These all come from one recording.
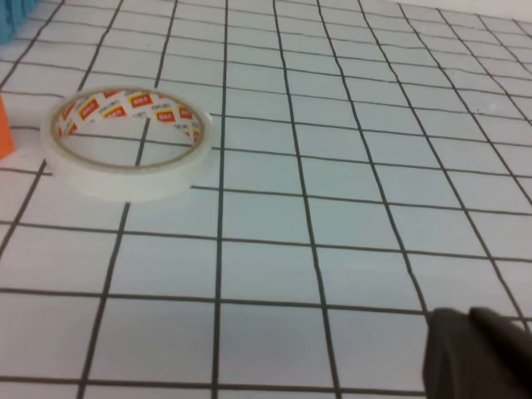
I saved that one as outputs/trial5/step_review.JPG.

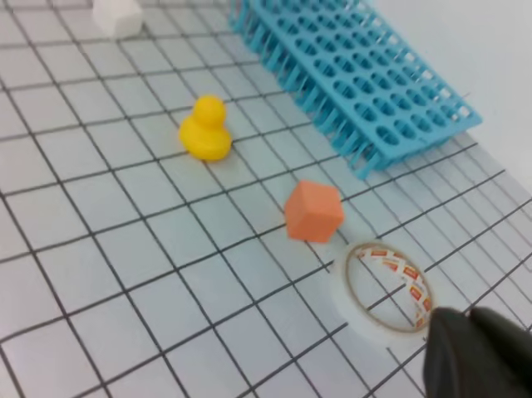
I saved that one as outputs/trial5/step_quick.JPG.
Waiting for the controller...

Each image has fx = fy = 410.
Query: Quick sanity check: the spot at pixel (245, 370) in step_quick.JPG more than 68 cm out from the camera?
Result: nope
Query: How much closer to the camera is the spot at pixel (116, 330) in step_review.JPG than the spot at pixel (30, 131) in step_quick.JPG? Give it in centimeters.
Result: 13.7 cm
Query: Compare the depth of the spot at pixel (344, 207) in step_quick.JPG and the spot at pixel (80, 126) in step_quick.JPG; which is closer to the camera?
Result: the spot at pixel (80, 126) in step_quick.JPG
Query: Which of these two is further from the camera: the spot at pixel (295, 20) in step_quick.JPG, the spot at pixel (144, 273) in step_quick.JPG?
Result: the spot at pixel (295, 20) in step_quick.JPG
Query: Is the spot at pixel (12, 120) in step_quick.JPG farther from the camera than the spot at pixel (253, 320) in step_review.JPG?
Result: yep
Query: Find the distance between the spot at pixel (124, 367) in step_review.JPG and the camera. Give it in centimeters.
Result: about 23.0 cm
